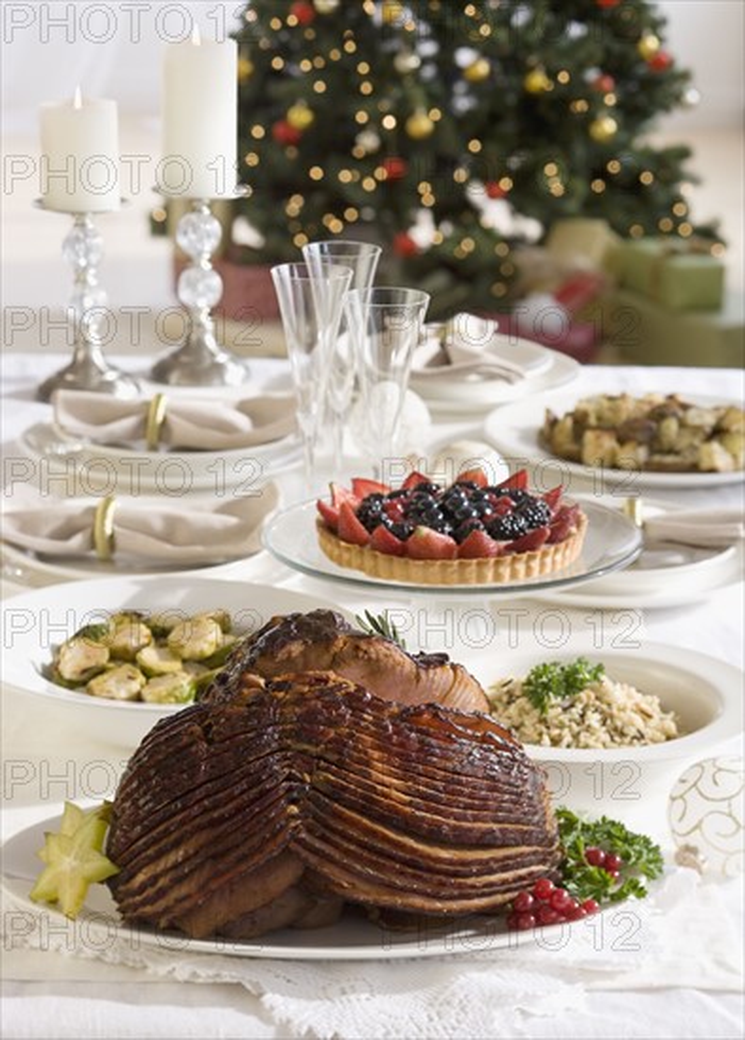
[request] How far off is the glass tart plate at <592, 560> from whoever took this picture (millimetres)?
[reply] 2090 millimetres
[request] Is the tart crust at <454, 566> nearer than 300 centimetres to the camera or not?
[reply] Yes
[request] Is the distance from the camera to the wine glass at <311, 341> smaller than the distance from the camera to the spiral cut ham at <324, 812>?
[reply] No
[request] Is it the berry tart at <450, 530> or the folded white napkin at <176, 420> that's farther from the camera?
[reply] The folded white napkin
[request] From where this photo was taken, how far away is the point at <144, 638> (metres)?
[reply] 1.979 metres
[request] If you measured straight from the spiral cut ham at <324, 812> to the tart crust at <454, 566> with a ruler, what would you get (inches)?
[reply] 20.5 inches
